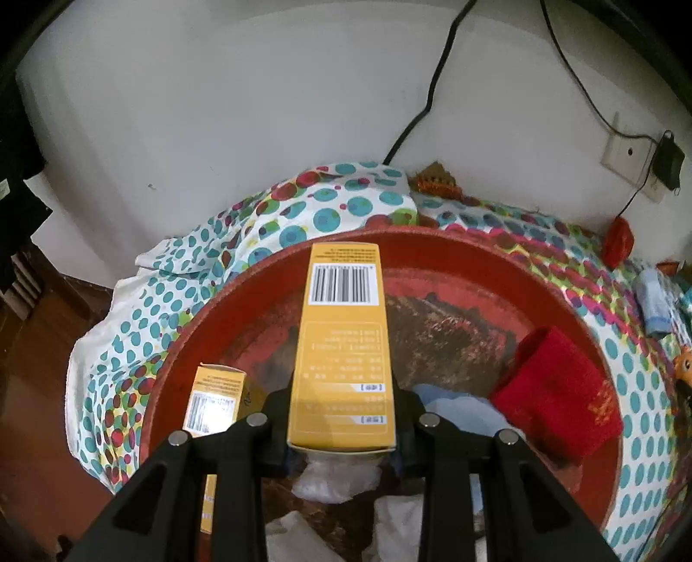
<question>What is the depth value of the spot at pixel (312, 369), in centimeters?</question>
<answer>I'd say 7.9 cm.</answer>
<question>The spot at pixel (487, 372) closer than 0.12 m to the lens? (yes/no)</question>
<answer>no</answer>
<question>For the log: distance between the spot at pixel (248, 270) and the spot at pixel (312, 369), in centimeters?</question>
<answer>Just about 12.4 cm.</answer>
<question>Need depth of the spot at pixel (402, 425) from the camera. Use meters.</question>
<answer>About 0.076 m from the camera.</answer>
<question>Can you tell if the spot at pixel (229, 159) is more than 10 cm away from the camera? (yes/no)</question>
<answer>yes</answer>
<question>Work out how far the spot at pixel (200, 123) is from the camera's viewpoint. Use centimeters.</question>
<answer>Looks like 28.3 cm.</answer>
